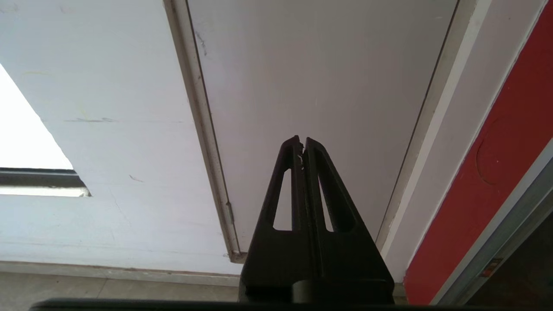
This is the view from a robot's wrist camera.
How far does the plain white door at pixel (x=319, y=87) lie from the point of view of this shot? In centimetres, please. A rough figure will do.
63 cm.
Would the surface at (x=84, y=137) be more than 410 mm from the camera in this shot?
Yes.
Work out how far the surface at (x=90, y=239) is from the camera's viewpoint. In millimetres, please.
1058 mm.
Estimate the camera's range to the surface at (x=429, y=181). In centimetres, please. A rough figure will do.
74 cm.
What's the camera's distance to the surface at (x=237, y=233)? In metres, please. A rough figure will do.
1.02 m.
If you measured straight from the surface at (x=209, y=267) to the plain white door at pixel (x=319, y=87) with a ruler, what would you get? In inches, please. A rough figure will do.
34 in.
